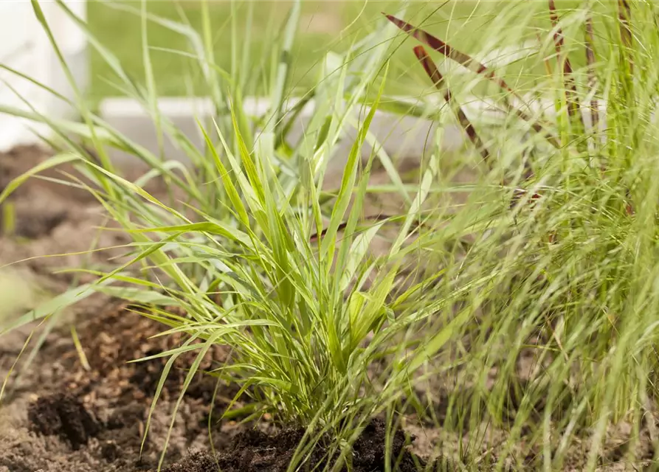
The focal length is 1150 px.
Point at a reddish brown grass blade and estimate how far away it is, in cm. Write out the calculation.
Position in the image: (474, 68)
Opposite edges: (384, 12), (559, 144)
Span in the image = √((559 − 384)² + (144 − 12)²) = 219 px
True span ≈ 16.6 cm
Distance = focal length × true span / span in the image = 1150 × 16.6 / 219 = 87.2 cm
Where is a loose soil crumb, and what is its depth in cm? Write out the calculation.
Position in the image: (63, 419)
Opposite edges: (29, 405), (97, 432)
Span in the image = √((97 − 29)² + (432 − 405)²) = 73 px
True span ≈ 6.3 cm
Distance = focal length × true span / span in the image = 1150 × 6.3 / 73 = 99.2 cm
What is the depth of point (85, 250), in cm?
131.3
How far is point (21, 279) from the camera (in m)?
1.223
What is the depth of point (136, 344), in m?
1.066
